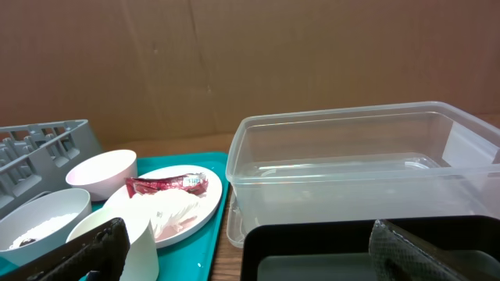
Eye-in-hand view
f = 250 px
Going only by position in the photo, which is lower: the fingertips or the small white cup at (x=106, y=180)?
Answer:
In the photo, the fingertips appear lower than the small white cup at (x=106, y=180).
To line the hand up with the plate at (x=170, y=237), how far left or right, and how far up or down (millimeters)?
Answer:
Go 99 mm left and 176 mm down.
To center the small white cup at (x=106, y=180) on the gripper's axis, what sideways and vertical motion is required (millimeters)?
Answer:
It's 235 mm left and 164 mm down in the gripper's frame.
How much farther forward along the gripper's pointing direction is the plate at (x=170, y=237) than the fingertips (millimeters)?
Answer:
Estimated 168 mm.
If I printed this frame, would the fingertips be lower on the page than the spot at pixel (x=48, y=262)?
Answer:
No.
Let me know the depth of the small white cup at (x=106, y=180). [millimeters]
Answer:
Roughly 417 mm.
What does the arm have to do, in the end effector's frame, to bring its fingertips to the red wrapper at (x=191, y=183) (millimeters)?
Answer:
Using the gripper's own axes, the move from the fingertips to the red wrapper at (x=191, y=183) is 96 mm left, 173 mm down and 286 mm forward.
